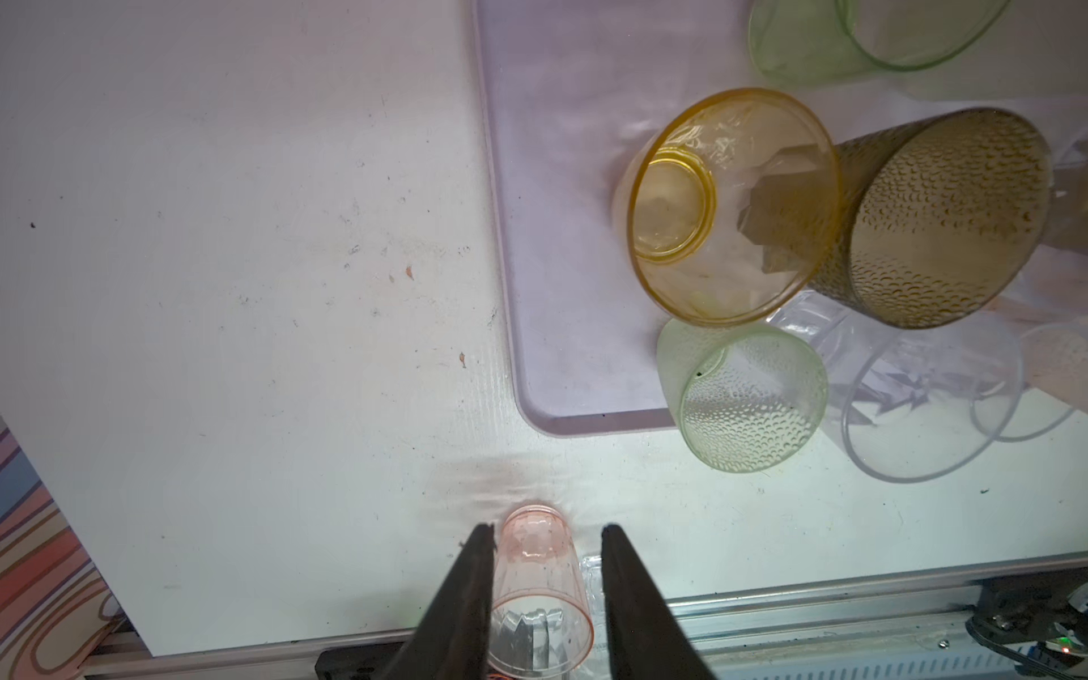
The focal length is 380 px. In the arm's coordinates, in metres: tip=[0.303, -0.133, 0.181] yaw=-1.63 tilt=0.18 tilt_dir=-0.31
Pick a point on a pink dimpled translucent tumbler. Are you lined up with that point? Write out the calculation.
Pink dimpled translucent tumbler: at (542, 627)
Where the gripper would land: (534, 339)
Gap right in the image ≈ 0.002 m
Gap up in the image ≈ -0.170 m
Image right, in the arm's axes = (cos(yaw), sin(yaw)) = (cos(-1.63), sin(-1.63)) = (-0.059, -0.998)
Image up, in the arm's axes = (-sin(yaw), cos(yaw)) = (0.998, -0.059)
Move = gap right * image right + gap up * image up = 0.002 * (-0.059, -0.998) + (-0.170) * (0.998, -0.059) = (-0.170, 0.008) m
Target = tip + move = (0.303, -0.133) + (-0.170, 0.008) = (0.133, -0.125) m
Length of the move = sqrt((-0.170)^2 + 0.008^2) = 0.170 m
Lined up (within 0.02 m)? 0.170 >= 0.02, so no
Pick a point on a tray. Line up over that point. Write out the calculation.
Tray: at (591, 72)
Where the gripper would land: (534, 339)
Gap right in the image ≈ 0.033 m
Gap up in the image ≈ 0.146 m
Image right, in the arm's axes = (cos(yaw), sin(yaw)) = (cos(-1.63), sin(-1.63)) = (-0.059, -0.998)
Image up, in the arm's axes = (-sin(yaw), cos(yaw)) = (0.998, -0.059)
Move = gap right * image right + gap up * image up = 0.033 * (-0.059, -0.998) + 0.146 * (0.998, -0.059) = (0.144, -0.042) m
Target = tip + move = (0.303, -0.133) + (0.144, -0.042) = (0.447, -0.175) m
Length of the move = sqrt(0.144^2 + (-0.042)^2) = 0.150 m
Lined up already (within 0.02 m)? 0.150 >= 0.02, so no
